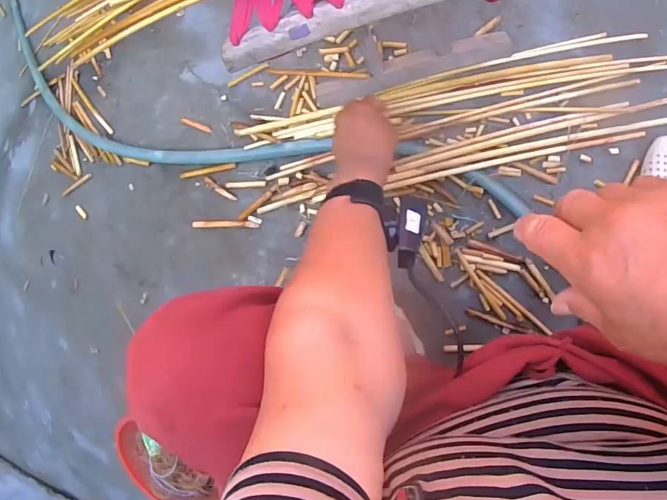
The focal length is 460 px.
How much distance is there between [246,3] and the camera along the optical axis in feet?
1.233

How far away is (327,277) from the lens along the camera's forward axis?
1.098ft

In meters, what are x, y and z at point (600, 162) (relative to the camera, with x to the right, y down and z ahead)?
(0.372, -0.128, 0.558)

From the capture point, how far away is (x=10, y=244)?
0.946 metres

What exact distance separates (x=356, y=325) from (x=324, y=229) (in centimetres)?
10.3

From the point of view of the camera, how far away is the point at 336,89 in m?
0.640

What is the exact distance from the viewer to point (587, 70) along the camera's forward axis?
1.759 feet

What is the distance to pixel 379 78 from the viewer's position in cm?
60.0

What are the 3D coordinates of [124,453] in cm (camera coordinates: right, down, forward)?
(-45.6, 41.3, 82.4)

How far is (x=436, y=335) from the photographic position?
26.76 inches

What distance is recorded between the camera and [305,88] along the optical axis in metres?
0.660

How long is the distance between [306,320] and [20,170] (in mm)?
973

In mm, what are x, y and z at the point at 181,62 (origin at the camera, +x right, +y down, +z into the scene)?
(-273, -319, 716)

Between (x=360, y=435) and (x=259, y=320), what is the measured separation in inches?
5.22

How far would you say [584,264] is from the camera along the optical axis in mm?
176

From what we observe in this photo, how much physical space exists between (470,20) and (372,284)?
43.5cm

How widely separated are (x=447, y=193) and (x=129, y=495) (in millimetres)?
1128
